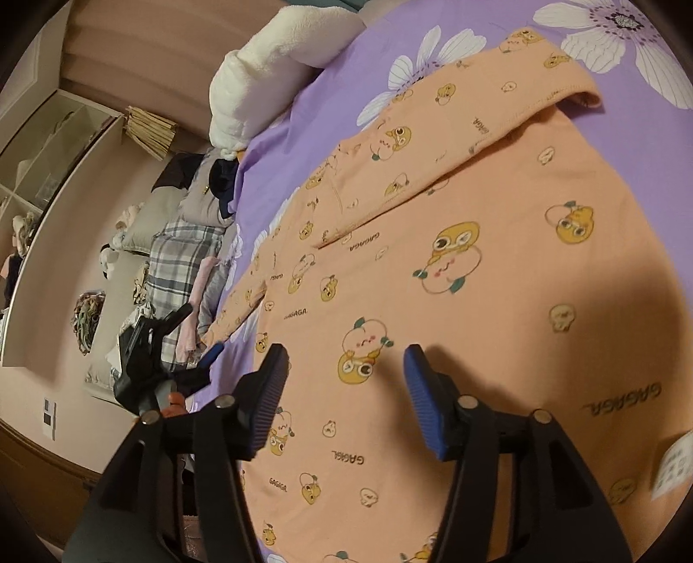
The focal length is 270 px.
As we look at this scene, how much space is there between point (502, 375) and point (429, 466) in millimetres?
54

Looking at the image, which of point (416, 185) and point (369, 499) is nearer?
point (369, 499)

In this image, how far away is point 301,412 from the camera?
18.6cm

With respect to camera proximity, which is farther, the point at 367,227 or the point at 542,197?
the point at 367,227

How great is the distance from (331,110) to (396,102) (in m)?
0.215

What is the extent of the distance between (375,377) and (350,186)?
0.633ft

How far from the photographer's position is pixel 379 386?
0.467 feet

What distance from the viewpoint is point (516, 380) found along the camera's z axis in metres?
0.086

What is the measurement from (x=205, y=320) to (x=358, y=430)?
55.9 cm

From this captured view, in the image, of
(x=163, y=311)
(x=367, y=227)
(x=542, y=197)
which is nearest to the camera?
(x=542, y=197)

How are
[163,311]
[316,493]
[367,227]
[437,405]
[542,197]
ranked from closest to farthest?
1. [437,405]
2. [542,197]
3. [316,493]
4. [367,227]
5. [163,311]

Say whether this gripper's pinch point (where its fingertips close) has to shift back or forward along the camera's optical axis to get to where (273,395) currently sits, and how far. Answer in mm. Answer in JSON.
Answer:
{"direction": "back", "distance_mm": 36}

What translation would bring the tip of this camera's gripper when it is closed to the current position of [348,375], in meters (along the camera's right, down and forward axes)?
(0.000, 0.024, 0.036)

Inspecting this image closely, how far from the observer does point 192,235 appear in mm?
956

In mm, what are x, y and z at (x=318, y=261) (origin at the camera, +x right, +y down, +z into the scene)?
(-28, -21, 254)

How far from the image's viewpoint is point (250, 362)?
31.7 centimetres

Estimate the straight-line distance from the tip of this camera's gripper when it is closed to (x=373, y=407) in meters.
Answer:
0.038

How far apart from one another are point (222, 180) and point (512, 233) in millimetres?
812

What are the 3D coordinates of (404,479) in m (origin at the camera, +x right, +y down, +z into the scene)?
(0.028, 0.098, 0.103)

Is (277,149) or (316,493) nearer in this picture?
(316,493)

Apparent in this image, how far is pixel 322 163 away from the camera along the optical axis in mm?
386

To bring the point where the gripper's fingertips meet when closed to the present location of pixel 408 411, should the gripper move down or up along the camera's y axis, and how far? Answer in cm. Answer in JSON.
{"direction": "down", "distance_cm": 2.9}

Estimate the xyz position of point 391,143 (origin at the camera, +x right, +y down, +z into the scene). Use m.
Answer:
(0.043, -0.136, 0.231)

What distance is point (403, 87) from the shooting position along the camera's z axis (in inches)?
10.71

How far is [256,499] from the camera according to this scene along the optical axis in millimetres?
178

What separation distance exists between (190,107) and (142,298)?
3.806 feet

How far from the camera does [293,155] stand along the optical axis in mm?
501
